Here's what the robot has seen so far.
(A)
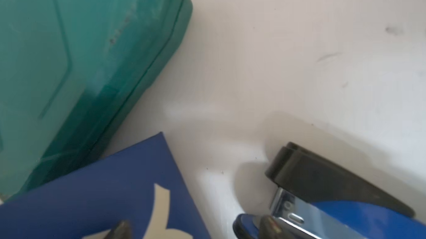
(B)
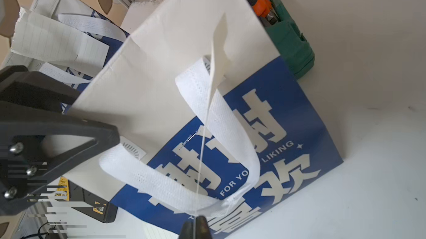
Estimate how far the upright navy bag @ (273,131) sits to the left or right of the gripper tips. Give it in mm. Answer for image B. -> 72 to the right
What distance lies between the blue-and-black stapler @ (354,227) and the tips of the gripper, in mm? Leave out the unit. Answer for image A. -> 81
